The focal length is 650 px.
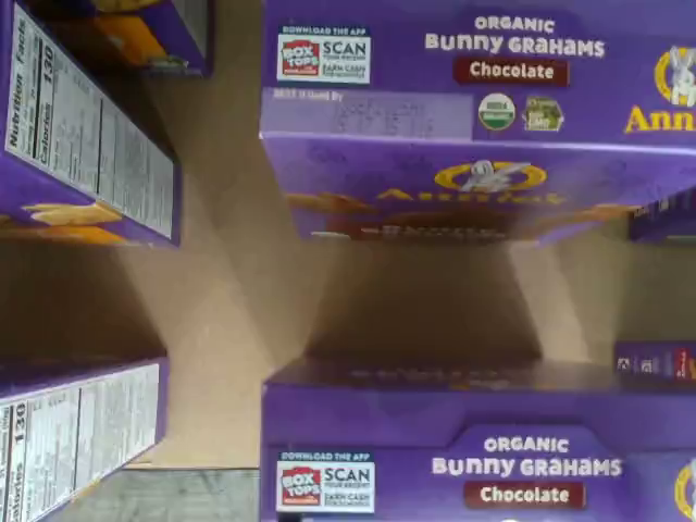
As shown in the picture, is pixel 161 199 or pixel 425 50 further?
pixel 161 199

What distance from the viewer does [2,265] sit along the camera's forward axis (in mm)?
362

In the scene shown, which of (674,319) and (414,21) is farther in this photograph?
(674,319)

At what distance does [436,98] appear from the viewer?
0.179 metres

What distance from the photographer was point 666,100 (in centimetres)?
18.1

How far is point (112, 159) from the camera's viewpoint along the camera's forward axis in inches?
10.42

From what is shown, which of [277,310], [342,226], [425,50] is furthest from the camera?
[277,310]

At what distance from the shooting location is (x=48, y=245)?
0.365 m

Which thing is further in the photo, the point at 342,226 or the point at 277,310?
the point at 277,310

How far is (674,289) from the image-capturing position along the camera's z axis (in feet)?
1.255

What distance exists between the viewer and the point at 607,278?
0.380 metres

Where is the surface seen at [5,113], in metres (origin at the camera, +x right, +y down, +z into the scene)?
(-0.098, -0.045, 0.185)

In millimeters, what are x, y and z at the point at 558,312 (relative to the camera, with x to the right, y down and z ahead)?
(116, 23, 378)

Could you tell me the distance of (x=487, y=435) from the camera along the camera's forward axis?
16.8cm

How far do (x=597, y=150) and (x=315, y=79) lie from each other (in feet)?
0.262

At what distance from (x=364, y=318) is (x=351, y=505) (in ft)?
0.684

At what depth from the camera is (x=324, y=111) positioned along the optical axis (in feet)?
0.583

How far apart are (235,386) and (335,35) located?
9.26 inches

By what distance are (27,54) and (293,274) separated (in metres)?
0.194

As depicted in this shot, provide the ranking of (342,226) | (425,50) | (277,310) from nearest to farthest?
(425,50)
(342,226)
(277,310)

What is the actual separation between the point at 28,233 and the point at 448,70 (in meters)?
0.222

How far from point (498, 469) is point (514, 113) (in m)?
0.094

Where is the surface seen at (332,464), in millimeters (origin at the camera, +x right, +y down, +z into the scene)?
(-6, 49, 166)
